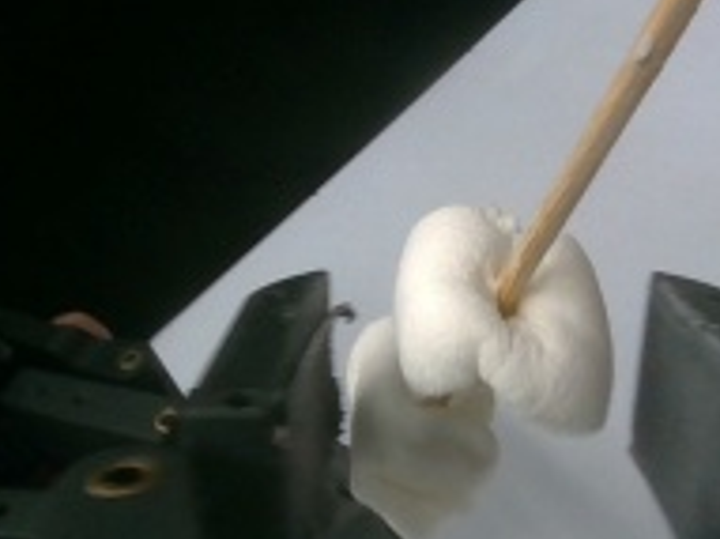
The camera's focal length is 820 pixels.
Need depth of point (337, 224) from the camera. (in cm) 44.6 cm.
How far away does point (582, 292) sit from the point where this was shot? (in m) Close to 0.100 m.
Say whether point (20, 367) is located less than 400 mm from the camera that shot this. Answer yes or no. Yes
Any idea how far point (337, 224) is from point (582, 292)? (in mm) The distance is about 348 mm.
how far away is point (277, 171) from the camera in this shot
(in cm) The depth is 102.0 cm.
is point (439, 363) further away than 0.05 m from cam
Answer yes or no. Yes
